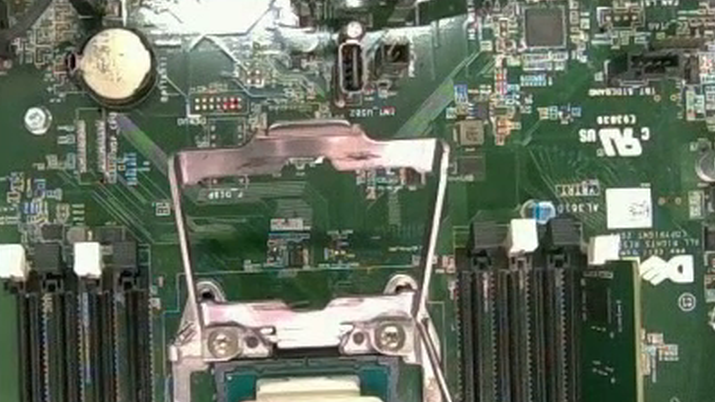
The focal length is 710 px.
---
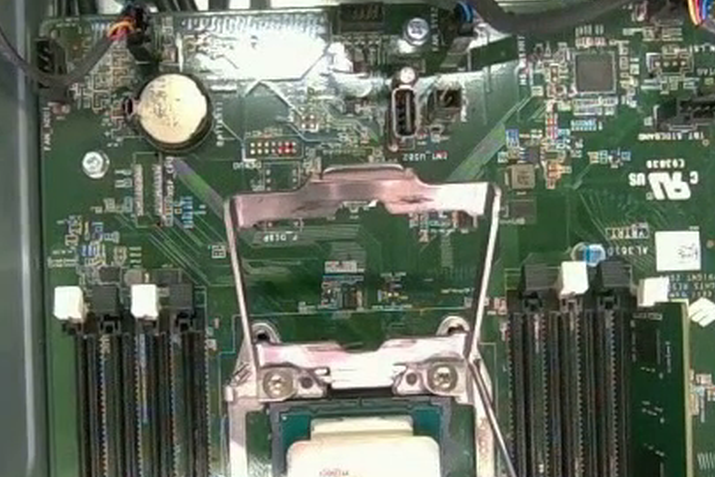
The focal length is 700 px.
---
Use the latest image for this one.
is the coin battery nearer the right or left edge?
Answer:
Left.
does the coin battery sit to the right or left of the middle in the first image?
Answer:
Left.
